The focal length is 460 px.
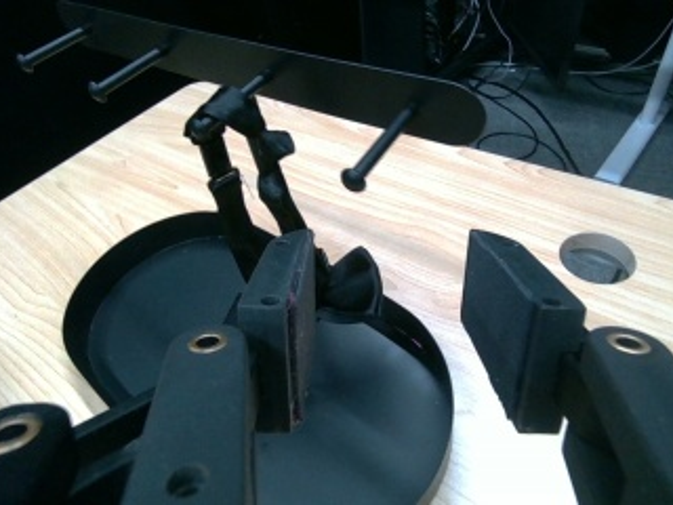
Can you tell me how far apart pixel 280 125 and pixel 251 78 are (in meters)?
0.328

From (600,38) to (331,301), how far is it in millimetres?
1998

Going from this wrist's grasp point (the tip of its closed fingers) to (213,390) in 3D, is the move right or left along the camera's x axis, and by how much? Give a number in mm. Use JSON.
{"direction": "left", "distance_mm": 29}

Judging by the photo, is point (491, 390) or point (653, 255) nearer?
point (491, 390)

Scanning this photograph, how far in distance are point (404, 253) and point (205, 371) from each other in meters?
0.297

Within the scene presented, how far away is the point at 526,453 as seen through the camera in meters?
0.239

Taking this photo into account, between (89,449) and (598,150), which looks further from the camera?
(598,150)

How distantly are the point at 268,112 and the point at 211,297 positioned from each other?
0.273m

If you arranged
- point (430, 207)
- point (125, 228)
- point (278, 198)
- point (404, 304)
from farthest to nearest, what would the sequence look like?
point (125, 228) → point (430, 207) → point (404, 304) → point (278, 198)

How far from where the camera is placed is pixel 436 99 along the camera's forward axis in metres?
0.149

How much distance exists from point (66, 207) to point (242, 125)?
0.383 meters

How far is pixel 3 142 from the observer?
28.10 inches

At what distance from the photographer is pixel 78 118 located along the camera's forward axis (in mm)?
783

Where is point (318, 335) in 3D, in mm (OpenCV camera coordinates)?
(-12, 56, 311)

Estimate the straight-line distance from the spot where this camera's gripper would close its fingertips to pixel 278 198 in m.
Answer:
0.096

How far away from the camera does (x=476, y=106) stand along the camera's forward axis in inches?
5.63

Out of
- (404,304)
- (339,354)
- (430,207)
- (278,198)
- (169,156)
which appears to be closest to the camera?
(278,198)

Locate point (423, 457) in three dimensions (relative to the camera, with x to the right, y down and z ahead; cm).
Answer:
(4.7, 11.1, 24.4)

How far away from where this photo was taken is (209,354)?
0.068m

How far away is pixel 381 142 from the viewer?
0.145 m

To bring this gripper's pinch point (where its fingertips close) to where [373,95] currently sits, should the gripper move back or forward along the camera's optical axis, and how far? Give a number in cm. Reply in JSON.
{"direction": "forward", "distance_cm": 5.1}

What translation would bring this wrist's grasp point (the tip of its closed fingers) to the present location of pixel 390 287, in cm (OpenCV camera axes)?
(2.6, 1.9, 22.1)

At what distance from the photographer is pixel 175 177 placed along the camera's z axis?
18.83 inches

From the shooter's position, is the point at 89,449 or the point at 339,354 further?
the point at 339,354

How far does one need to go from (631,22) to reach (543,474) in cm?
187.6

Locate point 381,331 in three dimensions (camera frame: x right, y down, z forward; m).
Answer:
(0.030, 0.052, 0.304)

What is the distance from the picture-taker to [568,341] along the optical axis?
73 millimetres
